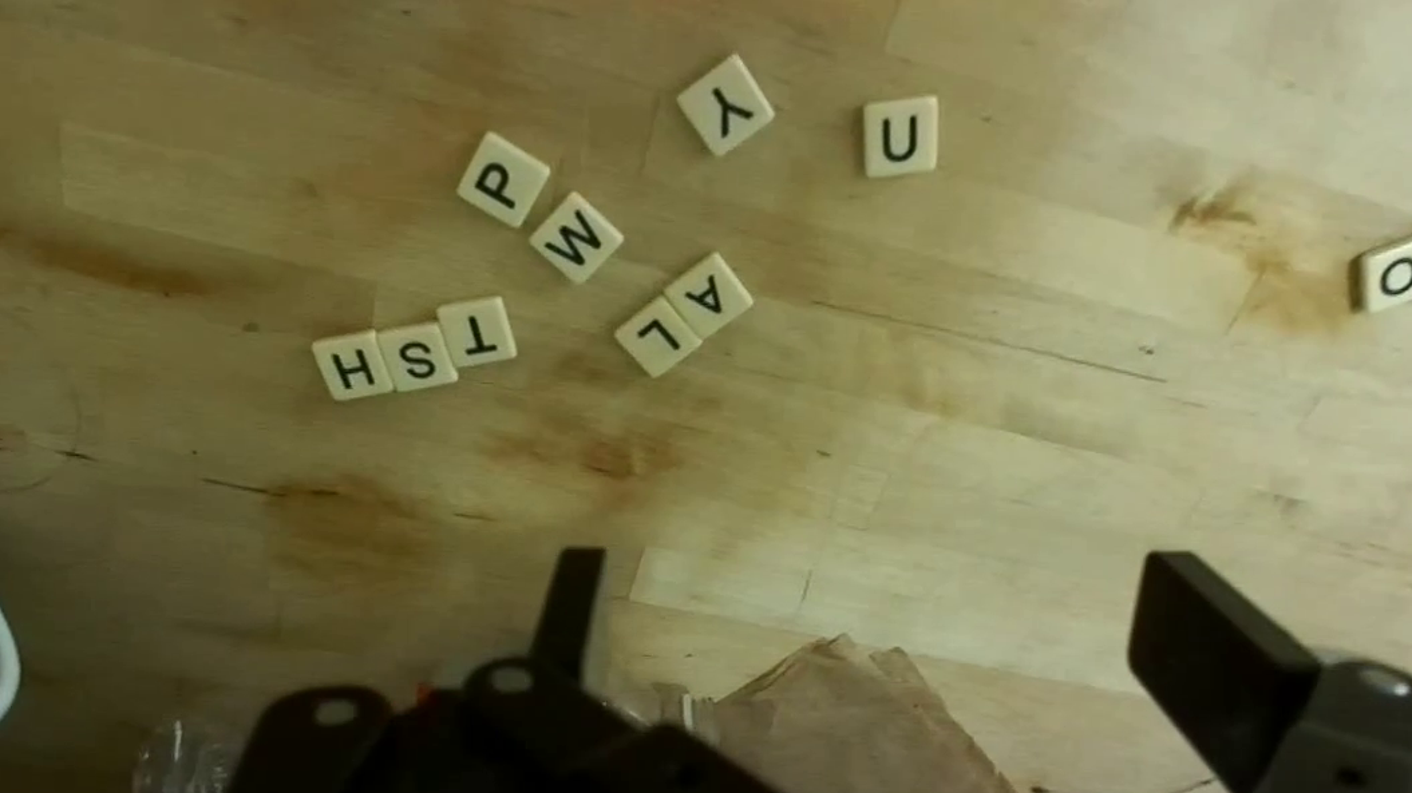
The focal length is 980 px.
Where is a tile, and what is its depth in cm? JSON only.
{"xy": [724, 104], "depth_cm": 25.0}
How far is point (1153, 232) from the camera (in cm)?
27.8
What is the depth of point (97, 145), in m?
0.25
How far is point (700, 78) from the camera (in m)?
0.25
